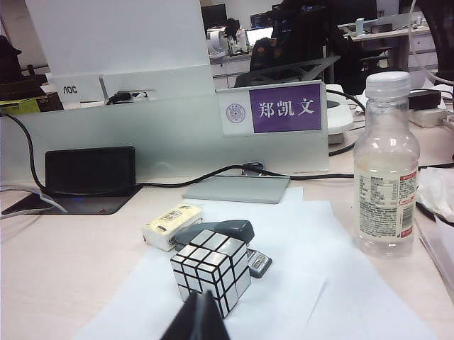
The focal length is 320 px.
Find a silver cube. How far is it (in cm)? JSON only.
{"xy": [211, 269], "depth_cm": 30.7}
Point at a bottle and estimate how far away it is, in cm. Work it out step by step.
Pixel: (386, 166)
Opposite edges: (386, 72), (386, 258)
Apparent size = 258 - 72 = 186 px
Actual size: about 20.5 cm
Distance from the camera = focal length * actual size / apparent size = 320 * 20.5 / 186 = 35.3 cm
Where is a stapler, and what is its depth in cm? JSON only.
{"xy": [237, 228], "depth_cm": 37.1}
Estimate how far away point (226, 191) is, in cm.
57.7
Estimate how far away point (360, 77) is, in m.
3.134
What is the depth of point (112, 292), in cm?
38.7
